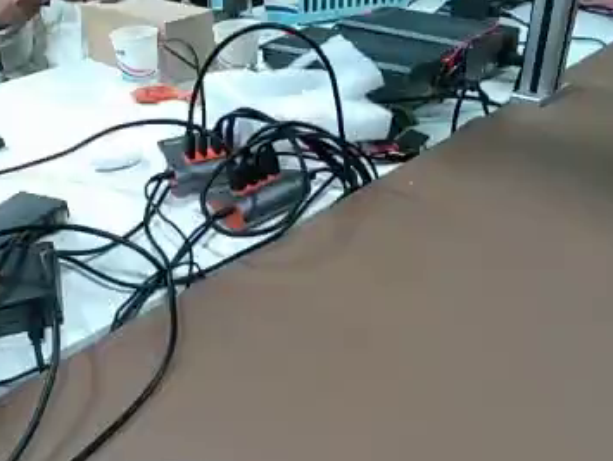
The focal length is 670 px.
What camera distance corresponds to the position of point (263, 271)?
575mm

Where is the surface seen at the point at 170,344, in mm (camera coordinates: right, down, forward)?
(-100, 84, 481)

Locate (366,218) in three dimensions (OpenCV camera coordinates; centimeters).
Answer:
(5.6, -1.0, 65.2)

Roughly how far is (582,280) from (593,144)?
27.9 centimetres

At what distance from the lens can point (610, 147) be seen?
775mm

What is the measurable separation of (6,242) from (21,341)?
0.117 m

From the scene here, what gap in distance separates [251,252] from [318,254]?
6.0 centimetres

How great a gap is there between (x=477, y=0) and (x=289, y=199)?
741 mm

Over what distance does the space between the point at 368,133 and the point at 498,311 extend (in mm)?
317

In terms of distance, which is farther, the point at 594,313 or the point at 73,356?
the point at 594,313

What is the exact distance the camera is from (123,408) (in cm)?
43.1

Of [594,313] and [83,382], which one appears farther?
[594,313]

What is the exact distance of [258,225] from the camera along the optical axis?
645mm

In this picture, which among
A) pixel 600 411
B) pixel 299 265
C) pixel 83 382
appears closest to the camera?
pixel 600 411

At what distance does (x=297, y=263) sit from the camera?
0.585 m

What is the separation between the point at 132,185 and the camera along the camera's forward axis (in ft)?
2.410

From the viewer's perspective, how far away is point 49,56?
156.6 cm

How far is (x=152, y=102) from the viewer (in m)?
0.963

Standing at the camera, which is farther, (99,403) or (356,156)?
(356,156)

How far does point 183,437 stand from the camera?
0.408 m

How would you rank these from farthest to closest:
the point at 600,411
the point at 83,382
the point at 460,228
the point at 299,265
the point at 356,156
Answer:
the point at 356,156 > the point at 460,228 > the point at 299,265 > the point at 83,382 > the point at 600,411

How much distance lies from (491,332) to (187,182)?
35.1cm

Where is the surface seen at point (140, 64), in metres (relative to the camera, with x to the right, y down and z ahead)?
(-0.244, -0.241, 0.991)
